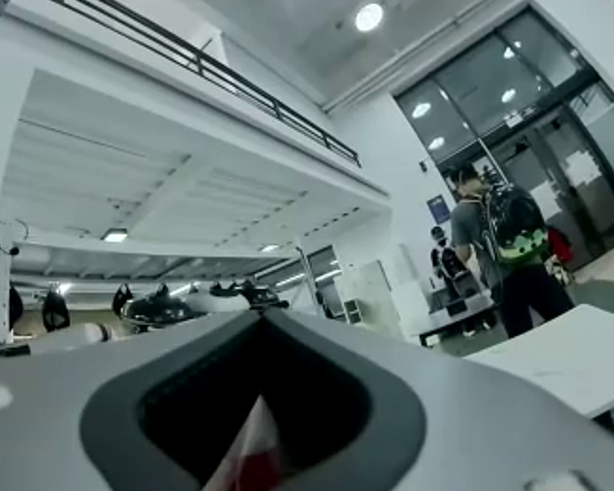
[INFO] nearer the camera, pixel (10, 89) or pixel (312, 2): Pixel (10, 89)
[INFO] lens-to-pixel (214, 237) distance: 14.5 feet
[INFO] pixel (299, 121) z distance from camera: 13.5 feet
